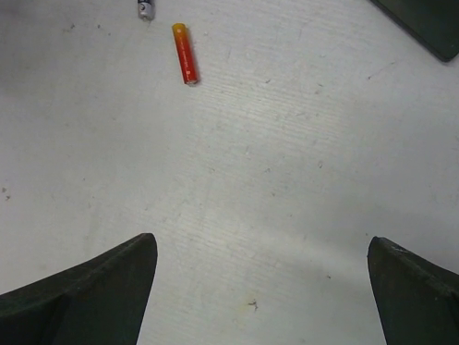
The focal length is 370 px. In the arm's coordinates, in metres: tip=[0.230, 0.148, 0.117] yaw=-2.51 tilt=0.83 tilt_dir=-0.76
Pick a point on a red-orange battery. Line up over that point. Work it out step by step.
Red-orange battery: at (180, 31)
Where the gripper would land: (294, 215)
Error right in the image ≈ -0.083 m
Error up in the image ≈ 0.132 m
Image right, in the arm's axes = (cos(yaw), sin(yaw)) = (cos(-2.51), sin(-2.51)) = (-0.807, -0.590)
Image up, in the arm's axes = (-sin(yaw), cos(yaw)) = (0.590, -0.807)
Move = error right · image right + error up · image up = -0.083 · (-0.807, -0.590) + 0.132 · (0.590, -0.807) = (0.145, -0.058) m
Target = tip + move = (0.230, 0.148) + (0.145, -0.058) = (0.375, 0.090) m
Length of the move = √(0.145² + (-0.058)²) = 0.156 m
Lined up before the move (within 0.02 m)? 0.156 ≥ 0.02, so no
